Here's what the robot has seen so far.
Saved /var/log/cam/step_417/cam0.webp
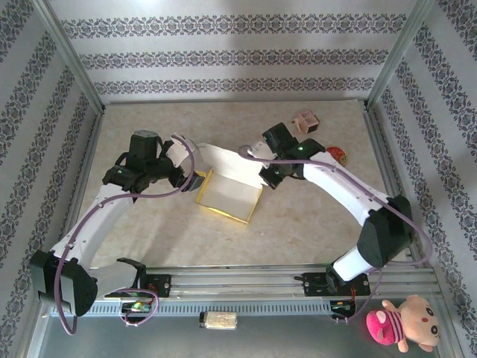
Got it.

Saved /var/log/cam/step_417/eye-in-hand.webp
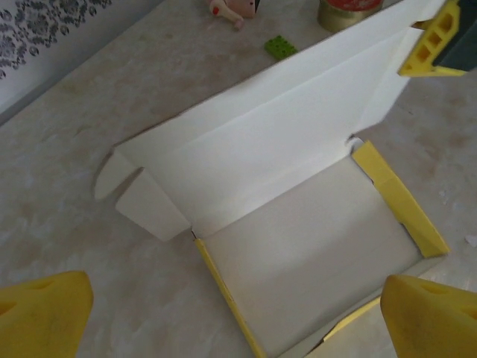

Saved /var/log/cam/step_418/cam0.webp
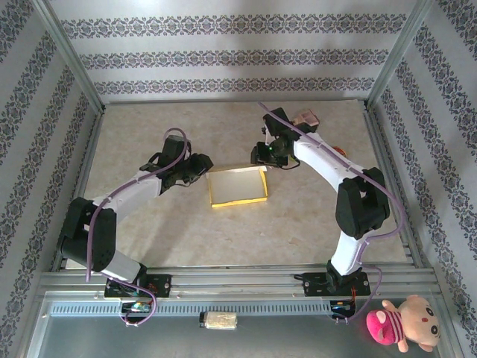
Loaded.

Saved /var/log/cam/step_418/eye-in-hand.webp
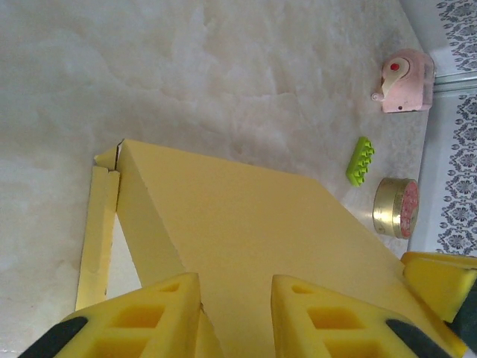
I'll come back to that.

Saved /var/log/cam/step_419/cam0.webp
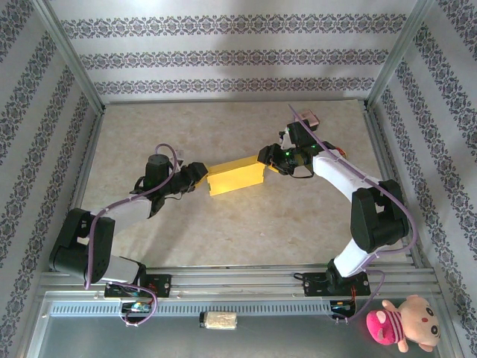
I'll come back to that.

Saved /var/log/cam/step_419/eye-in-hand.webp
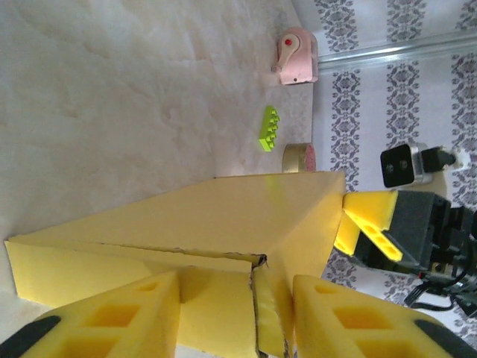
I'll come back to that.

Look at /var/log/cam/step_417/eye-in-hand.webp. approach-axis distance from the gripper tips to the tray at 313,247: 18.3 cm
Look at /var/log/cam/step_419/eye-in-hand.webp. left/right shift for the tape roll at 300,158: Right 11.2 cm
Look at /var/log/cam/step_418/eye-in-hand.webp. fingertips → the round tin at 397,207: 42.4 cm
